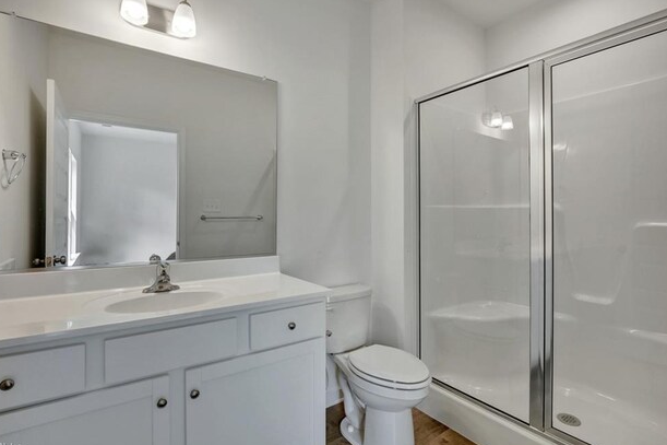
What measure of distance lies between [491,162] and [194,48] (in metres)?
1.71

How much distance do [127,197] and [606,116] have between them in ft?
8.17

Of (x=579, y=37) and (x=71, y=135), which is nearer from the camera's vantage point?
(x=71, y=135)

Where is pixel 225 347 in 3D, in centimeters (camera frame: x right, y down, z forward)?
(-37, 42, 111)

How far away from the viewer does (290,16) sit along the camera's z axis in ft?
6.08

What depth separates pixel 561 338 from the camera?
1.72 meters

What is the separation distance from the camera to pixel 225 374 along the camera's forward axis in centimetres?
112

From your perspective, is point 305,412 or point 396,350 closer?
point 305,412

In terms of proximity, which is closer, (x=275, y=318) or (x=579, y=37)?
(x=275, y=318)

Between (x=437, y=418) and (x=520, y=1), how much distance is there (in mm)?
2771

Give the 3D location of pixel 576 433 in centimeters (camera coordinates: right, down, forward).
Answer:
(113, 98, 152)

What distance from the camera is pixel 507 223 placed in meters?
1.82

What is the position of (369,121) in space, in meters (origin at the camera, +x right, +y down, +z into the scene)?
(0.24, -0.68, 2.19)

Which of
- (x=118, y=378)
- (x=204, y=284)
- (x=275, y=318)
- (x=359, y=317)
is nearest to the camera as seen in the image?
(x=118, y=378)

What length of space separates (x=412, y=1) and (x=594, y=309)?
2.12 metres

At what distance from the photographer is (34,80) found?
1.24 metres

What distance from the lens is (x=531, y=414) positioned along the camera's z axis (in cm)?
159

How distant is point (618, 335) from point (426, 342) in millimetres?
1024

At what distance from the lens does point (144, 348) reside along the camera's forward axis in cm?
98

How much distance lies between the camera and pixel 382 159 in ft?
7.00

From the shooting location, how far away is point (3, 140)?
1.17 m

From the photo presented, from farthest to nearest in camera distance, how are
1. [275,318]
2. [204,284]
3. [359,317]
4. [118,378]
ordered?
[359,317]
[204,284]
[275,318]
[118,378]

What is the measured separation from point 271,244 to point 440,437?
1377 millimetres
